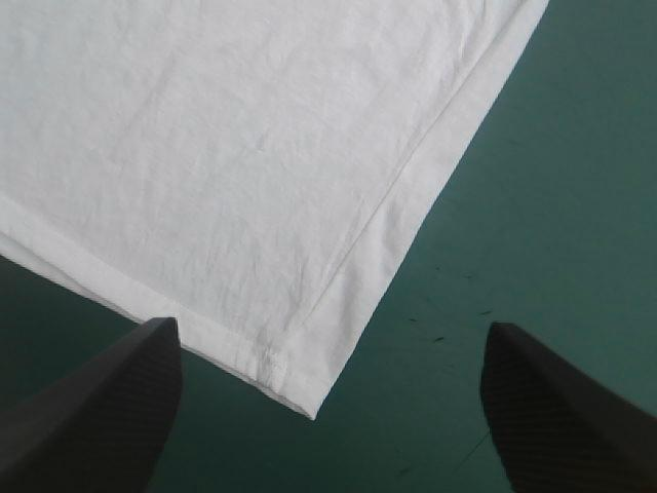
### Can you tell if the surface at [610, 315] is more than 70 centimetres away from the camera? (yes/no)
no

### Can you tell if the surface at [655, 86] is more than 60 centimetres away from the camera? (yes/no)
no

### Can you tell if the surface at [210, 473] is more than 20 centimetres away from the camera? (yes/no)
yes

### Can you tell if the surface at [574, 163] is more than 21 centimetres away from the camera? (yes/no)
yes

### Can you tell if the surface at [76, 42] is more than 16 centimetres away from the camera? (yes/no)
yes

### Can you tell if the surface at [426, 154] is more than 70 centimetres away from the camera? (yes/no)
no

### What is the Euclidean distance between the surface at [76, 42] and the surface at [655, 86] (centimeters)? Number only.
35.2

